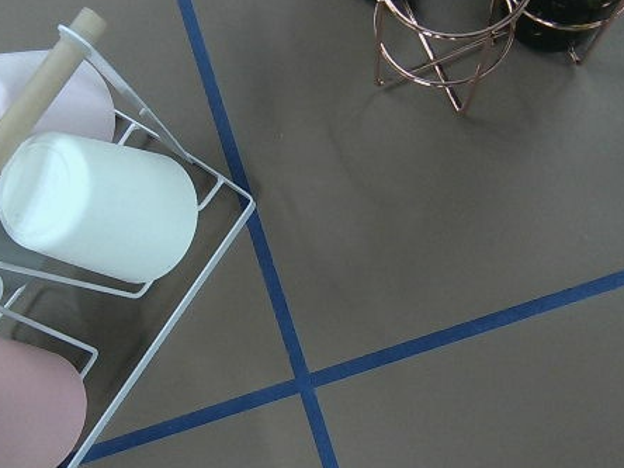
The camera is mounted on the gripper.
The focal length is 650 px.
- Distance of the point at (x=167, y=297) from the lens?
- approximately 45.3 cm
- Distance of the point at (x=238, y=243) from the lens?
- approximately 45.7 cm
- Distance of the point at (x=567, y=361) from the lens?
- approximately 42.4 cm
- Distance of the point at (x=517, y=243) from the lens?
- approximately 44.2 cm
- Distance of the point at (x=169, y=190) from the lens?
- approximately 35.0 cm
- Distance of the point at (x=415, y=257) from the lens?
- approximately 44.6 cm
